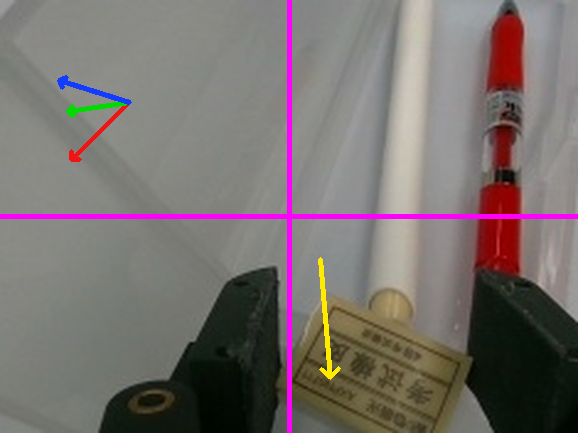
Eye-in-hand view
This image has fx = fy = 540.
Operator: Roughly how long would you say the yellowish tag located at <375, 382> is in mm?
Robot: approximately 29 mm
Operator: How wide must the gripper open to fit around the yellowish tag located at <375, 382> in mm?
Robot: approximately 21 mm
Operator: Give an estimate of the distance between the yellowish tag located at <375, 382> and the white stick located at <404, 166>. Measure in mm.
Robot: approximately 83 mm
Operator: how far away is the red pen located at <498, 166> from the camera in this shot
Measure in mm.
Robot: approximately 155 mm
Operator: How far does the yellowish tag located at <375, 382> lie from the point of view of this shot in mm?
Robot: approximately 96 mm
